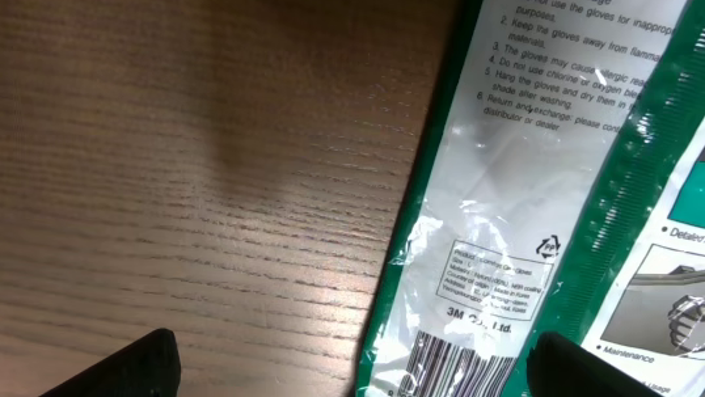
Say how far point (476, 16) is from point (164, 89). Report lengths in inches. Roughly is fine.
About 4 in.
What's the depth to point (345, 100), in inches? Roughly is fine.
5 in or so.
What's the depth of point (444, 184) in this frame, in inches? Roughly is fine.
About 5 in from the camera.
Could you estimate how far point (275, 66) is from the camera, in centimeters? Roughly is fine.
Roughly 13 cm.
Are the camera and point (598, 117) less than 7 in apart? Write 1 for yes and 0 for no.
1
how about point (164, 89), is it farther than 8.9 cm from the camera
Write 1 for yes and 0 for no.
1
